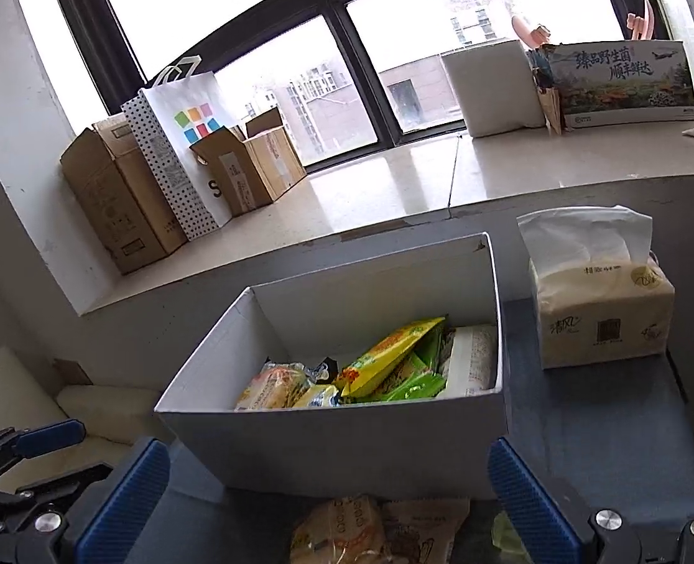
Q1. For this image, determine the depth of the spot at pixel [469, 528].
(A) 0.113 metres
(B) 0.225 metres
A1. (B) 0.225 metres

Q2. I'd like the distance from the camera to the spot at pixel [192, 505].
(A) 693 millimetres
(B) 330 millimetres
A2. (B) 330 millimetres

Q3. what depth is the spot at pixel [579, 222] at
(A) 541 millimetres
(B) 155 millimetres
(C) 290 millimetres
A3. (C) 290 millimetres

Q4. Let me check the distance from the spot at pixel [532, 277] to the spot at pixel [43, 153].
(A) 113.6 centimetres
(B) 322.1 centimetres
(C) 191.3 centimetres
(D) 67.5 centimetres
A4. (A) 113.6 centimetres

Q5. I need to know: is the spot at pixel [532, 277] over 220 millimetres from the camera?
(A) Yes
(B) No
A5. (A) Yes

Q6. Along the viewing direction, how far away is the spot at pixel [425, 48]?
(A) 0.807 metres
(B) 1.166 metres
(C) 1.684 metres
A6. (A) 0.807 metres

